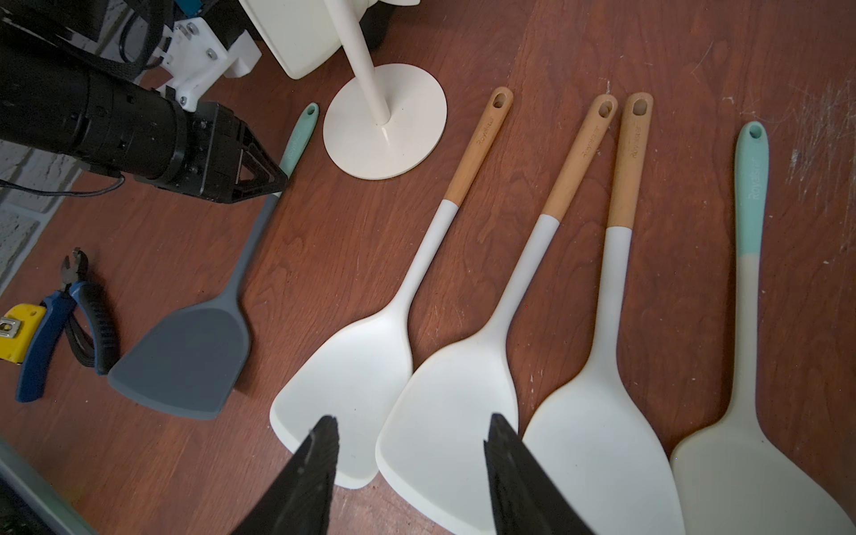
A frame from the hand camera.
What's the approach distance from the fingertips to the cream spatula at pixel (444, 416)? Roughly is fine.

about 3 in

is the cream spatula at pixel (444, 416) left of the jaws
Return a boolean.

false

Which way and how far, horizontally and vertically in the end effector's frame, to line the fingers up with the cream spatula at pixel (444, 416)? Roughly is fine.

right by 1 in / down by 4 in

